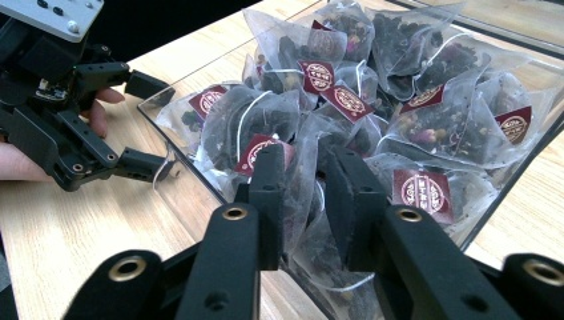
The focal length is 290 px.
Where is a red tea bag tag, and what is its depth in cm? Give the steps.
Pixel: (422, 190)
Opposite edges: (393, 193), (450, 198)
Size in the image = √((450 − 393)² + (198 − 193)²) = 57 px
True size ≈ 2.0 cm
Distance from the camera = focal length × true size / size in the image = 290 × 2.0 / 57 = 10.2 cm
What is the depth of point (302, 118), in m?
0.125
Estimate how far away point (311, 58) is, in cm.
15.1
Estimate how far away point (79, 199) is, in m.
0.228
